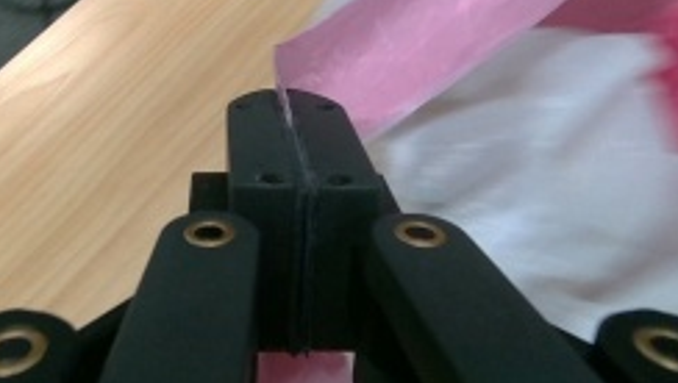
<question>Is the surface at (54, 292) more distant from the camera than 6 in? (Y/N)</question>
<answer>Y</answer>
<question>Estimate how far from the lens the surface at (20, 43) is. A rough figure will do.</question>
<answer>About 119 cm from the camera.</answer>
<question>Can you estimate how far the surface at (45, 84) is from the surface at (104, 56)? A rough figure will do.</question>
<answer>My estimate is 5 cm.</answer>
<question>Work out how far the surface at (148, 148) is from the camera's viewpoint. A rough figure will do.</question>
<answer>I'd estimate 39 cm.</answer>
